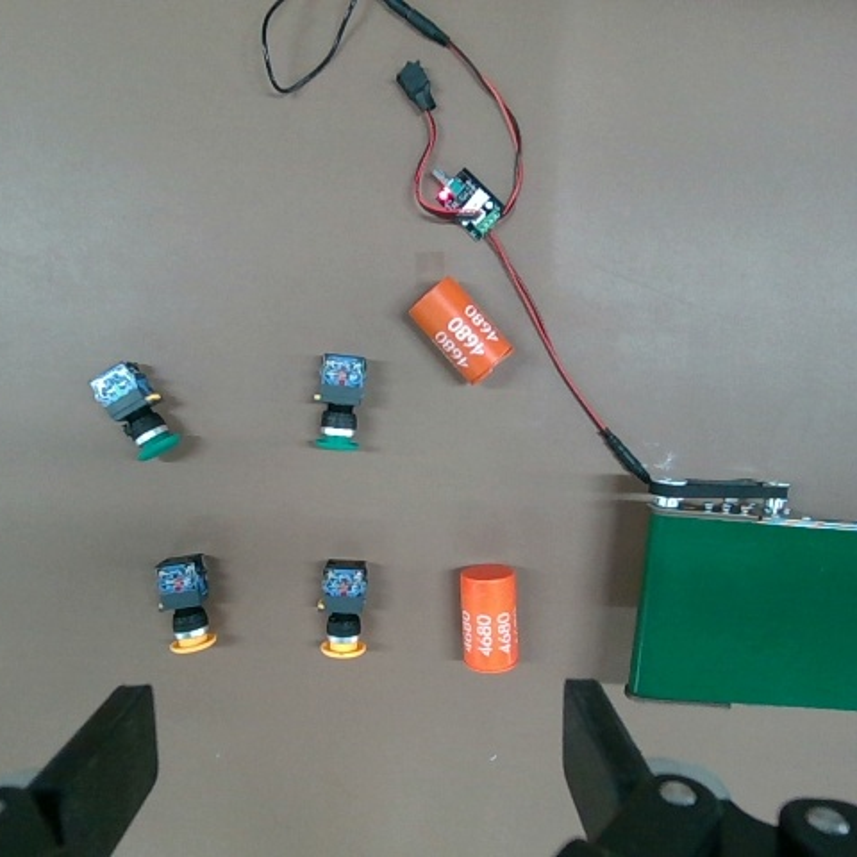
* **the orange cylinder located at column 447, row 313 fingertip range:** 40.7 centimetres
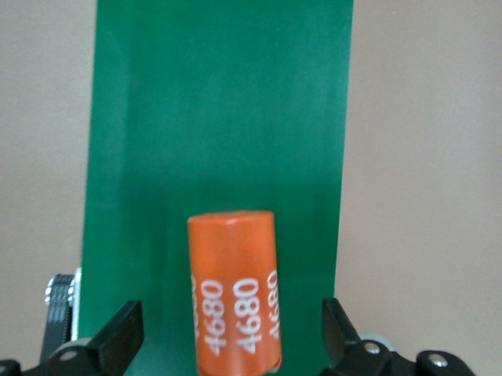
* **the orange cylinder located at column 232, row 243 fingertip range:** 4.9 centimetres
